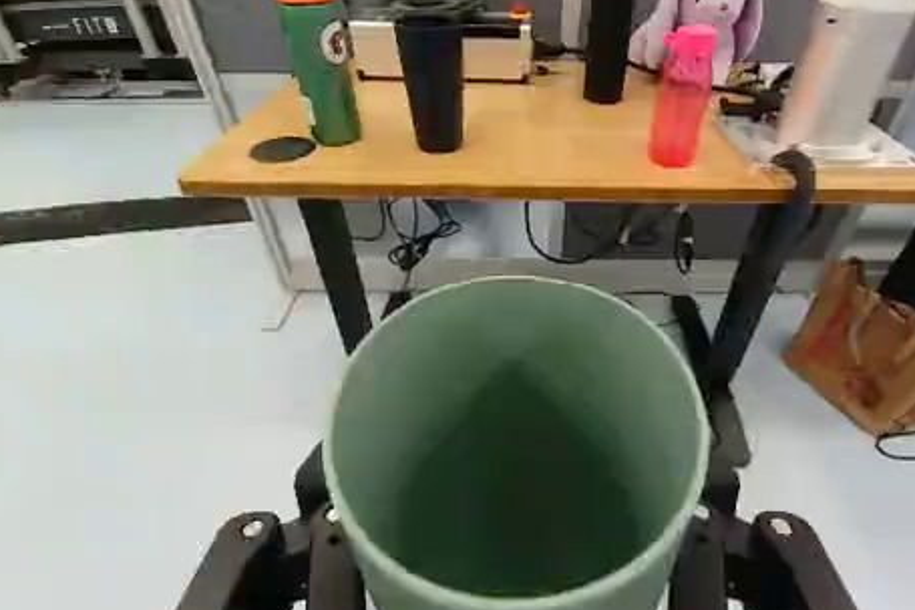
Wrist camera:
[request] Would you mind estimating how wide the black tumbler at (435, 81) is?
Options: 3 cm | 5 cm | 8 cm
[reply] 8 cm
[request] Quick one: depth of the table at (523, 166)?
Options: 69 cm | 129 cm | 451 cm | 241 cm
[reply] 69 cm
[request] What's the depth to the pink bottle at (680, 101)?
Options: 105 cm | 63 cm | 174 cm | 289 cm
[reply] 63 cm
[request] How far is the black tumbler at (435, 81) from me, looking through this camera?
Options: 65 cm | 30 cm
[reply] 65 cm
